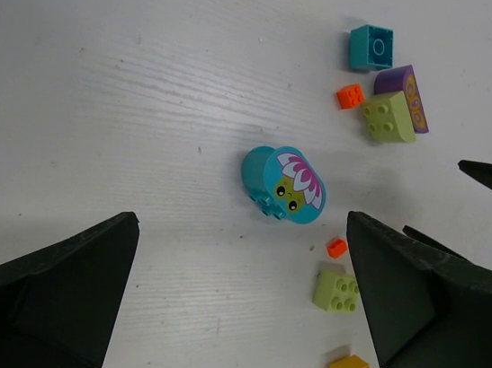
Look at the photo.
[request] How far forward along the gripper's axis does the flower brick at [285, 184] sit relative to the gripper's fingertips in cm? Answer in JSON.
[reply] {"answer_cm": 7.1}
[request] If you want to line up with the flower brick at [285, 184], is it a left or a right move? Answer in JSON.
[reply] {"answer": "right"}
